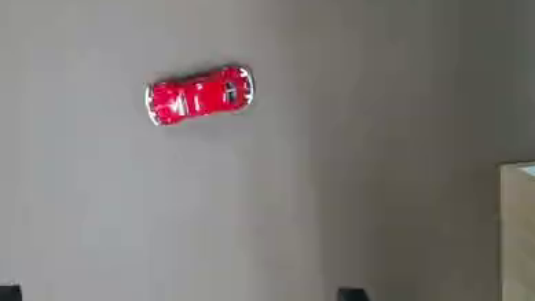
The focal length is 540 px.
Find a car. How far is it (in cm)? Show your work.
Pixel: (198, 94)
Edges: (146, 106), (254, 83)
Size in pixels = sqrt((254 - 146)**2 + (106 - 83)**2) = 110 px
Real size ~ 12.1 cm
Distance = focal length * real size / size in pixels = 540 * 12.1 / 110 = 59.4 cm
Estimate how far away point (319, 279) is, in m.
0.644
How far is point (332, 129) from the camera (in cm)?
60.9
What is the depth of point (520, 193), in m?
0.581
